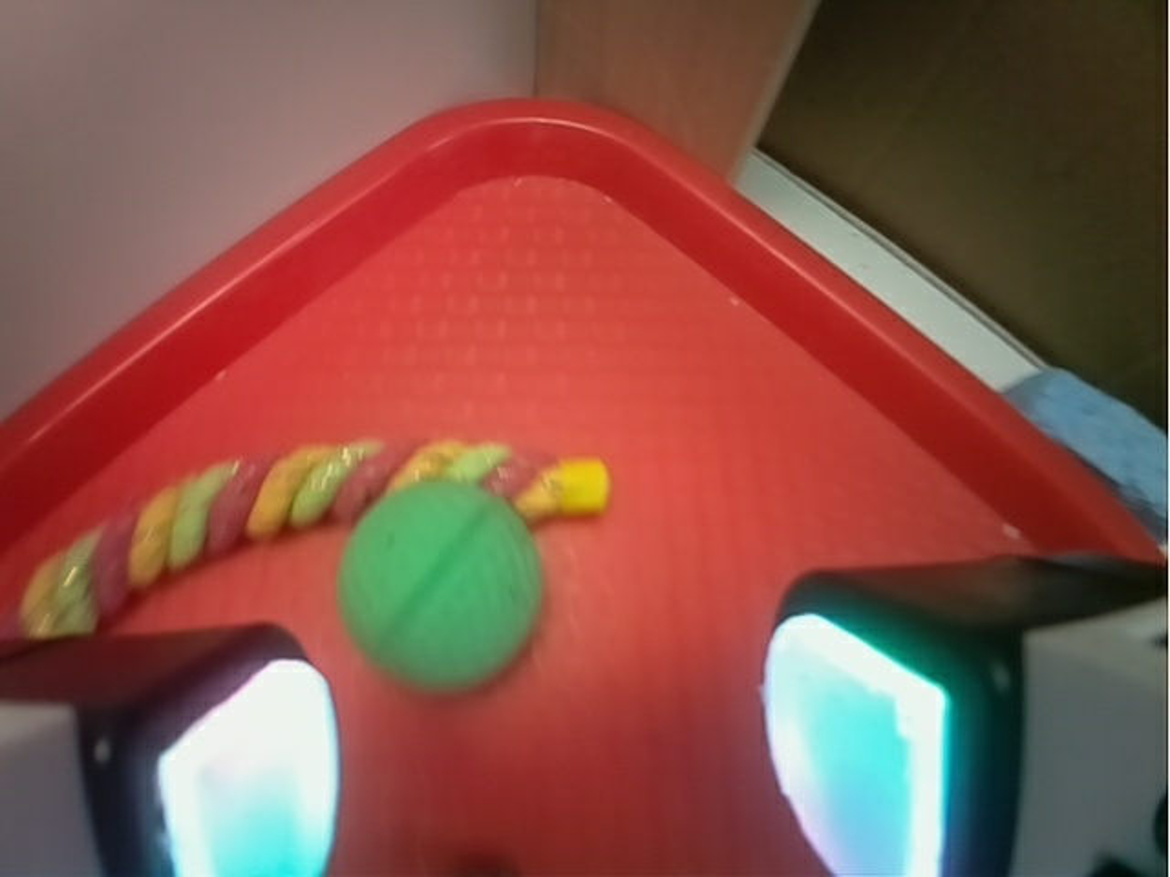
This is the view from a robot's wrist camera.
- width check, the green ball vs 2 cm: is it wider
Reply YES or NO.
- YES
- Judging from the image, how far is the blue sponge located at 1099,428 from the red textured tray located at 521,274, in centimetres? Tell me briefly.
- Straight line: 16.9 cm.
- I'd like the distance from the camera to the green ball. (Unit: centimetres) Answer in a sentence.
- The green ball sits about 10.9 cm away.
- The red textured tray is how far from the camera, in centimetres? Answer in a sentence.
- I'd estimate 17.3 cm.
